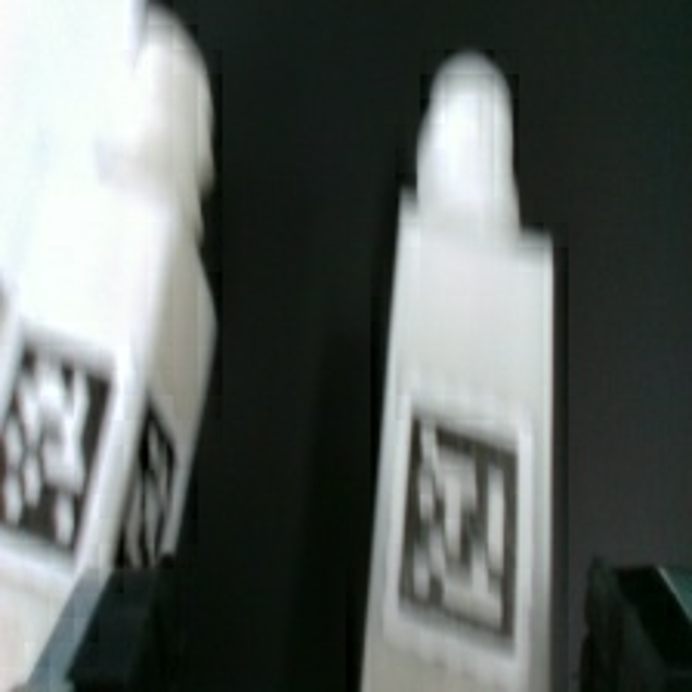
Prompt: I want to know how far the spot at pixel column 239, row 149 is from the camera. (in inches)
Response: 5.1

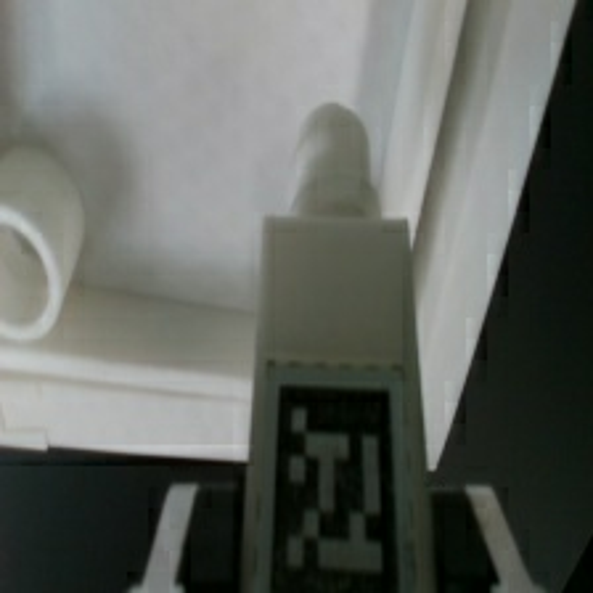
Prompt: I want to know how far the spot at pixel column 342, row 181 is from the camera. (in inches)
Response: 3.6

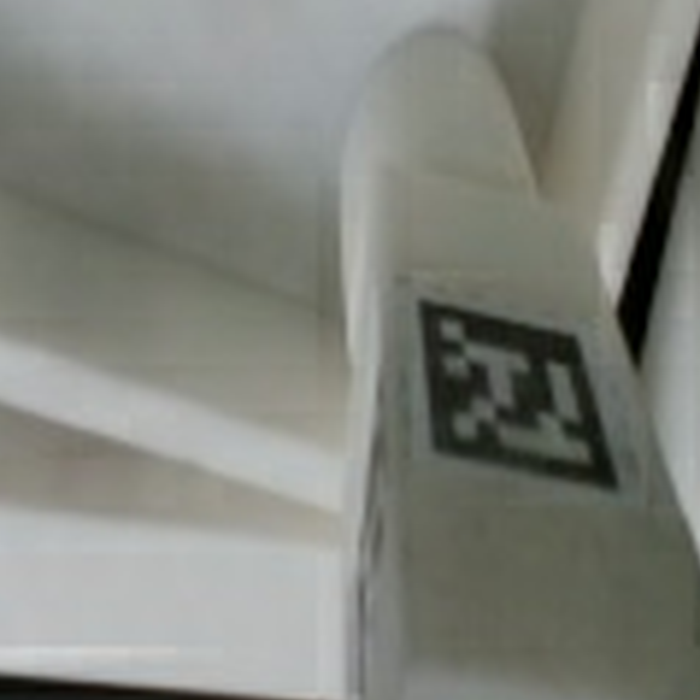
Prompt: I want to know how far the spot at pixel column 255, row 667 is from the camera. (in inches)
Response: 6.3

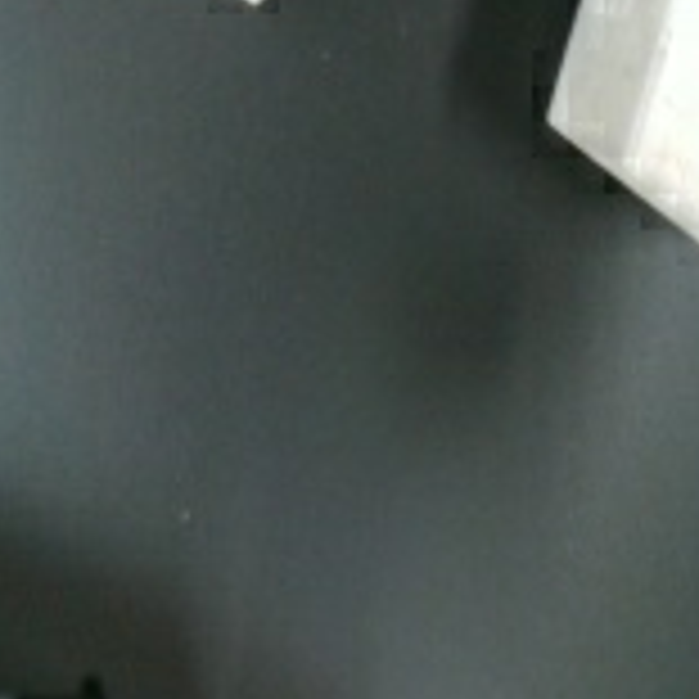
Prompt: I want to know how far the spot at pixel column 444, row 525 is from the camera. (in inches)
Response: 5.1

